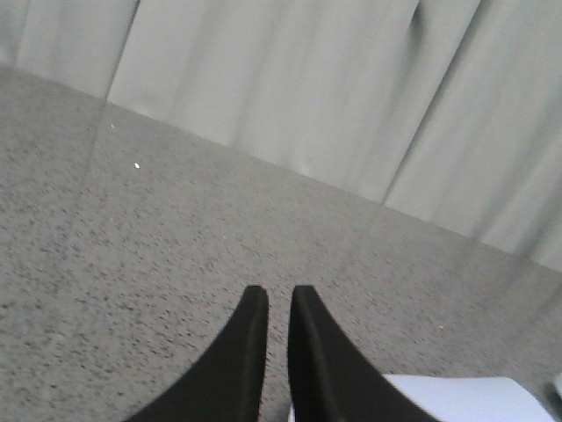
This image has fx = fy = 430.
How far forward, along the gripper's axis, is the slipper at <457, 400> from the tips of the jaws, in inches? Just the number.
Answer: 2.8
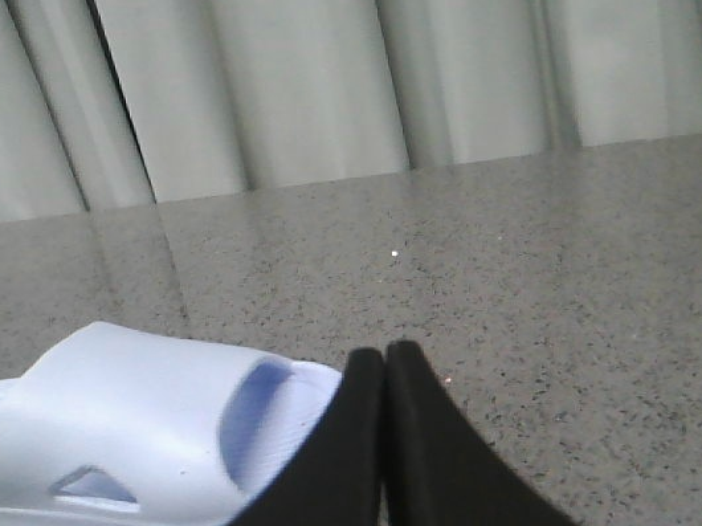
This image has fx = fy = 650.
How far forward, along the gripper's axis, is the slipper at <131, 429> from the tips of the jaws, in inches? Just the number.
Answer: 3.5
